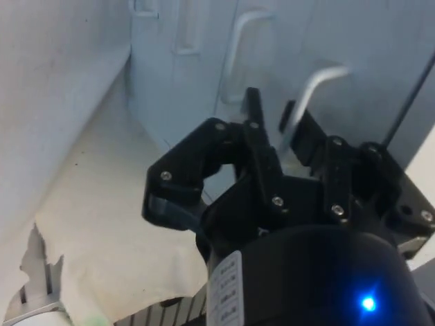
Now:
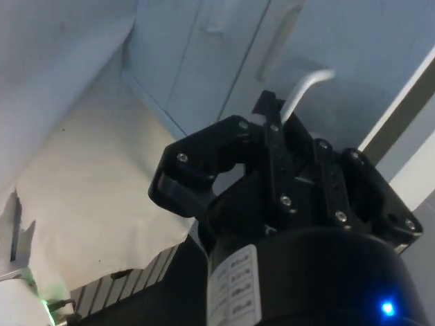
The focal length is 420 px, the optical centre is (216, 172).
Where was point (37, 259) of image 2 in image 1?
[69, 293]
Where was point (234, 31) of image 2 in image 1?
[208, 49]
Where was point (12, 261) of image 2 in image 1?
[49, 293]
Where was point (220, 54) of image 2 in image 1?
[200, 76]
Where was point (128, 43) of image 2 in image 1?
[128, 72]
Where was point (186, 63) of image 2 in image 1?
[174, 88]
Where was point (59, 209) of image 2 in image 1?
[88, 242]
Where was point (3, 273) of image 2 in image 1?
[40, 306]
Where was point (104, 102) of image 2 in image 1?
[114, 133]
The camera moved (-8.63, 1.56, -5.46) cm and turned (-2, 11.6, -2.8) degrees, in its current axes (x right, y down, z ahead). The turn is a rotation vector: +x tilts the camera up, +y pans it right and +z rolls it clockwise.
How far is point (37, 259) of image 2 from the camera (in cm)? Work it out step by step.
In image 1: (69, 293)
Lens distortion: small
Corrected for the turn = (69, 293) rotated by (2, -11.6, 2.8) degrees = (-39, 278)
Shift in x = -39 - 37 = -76 px
Pixels from centre = -39 - 216 = -255 px
Depth = (focal length * move right - pixels from centre * move ahead) / shift = (420 * (-8.63) - (-255) * (-5.46)) / (-76) = (-3624.6 - 1392.3) / (-76) = -5016.9 / (-76) = 66.0 cm
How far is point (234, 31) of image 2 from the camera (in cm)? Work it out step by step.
In image 1: (208, 49)
Lens distortion: small
Corrected for the turn = (208, 49) rotated by (2, -11.6, 2.8) degrees = (128, 27)
Shift in x = 128 - 234 = -106 px
Pixels from centre = 128 - 216 = -88 px
Depth = (focal length * move right - pixels from centre * move ahead) / shift = (420 * (-8.63) - (-88) * (-5.46)) / (-106) = (-3624.6 - 480.48) / (-106) = -4105.08 / (-106) = 38.7 cm
